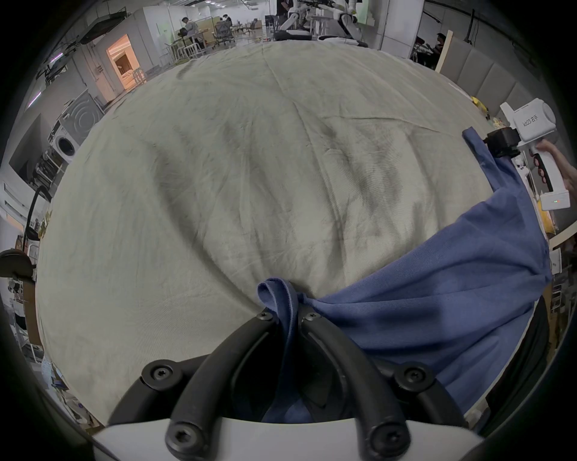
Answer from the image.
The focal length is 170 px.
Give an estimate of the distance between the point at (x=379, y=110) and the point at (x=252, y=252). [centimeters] 22.0
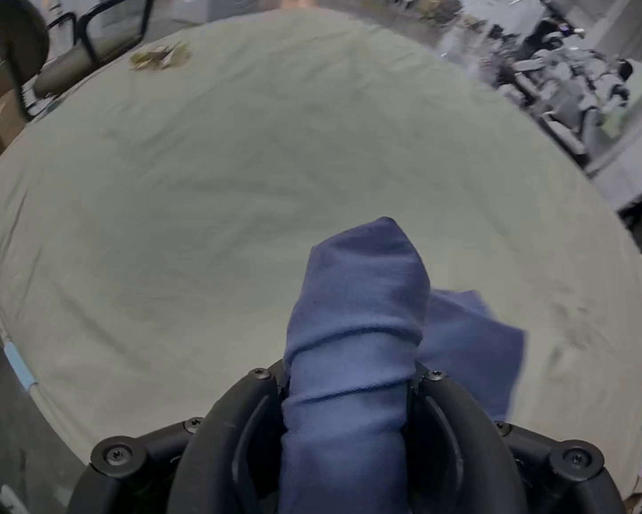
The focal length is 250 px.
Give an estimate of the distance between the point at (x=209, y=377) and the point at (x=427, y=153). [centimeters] 33.7
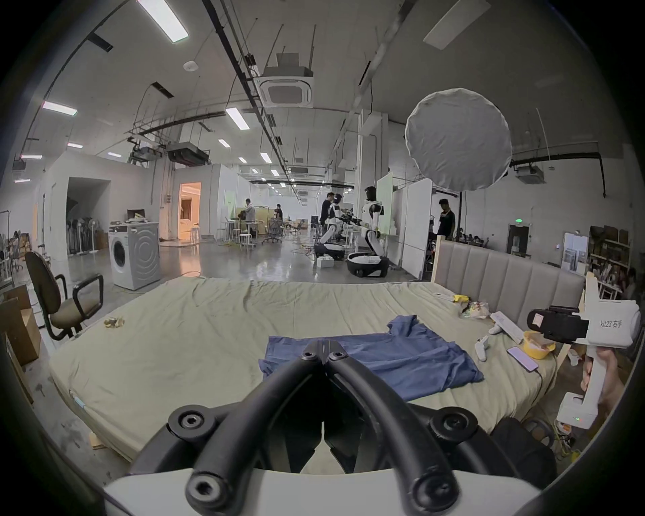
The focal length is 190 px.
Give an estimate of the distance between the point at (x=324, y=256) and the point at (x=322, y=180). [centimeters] 494.3
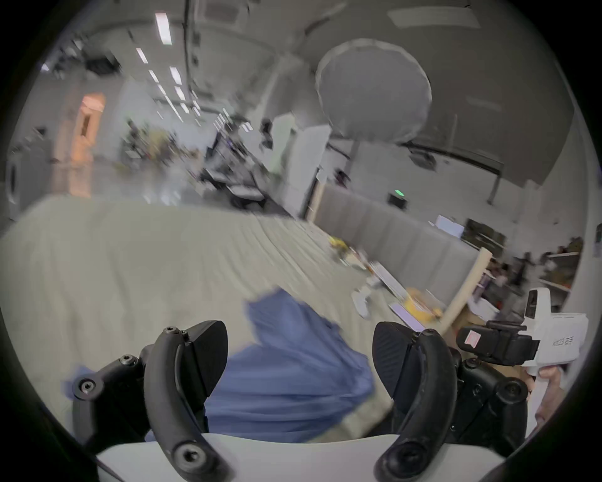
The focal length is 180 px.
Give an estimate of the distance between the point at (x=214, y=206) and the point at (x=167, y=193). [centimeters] 99.1
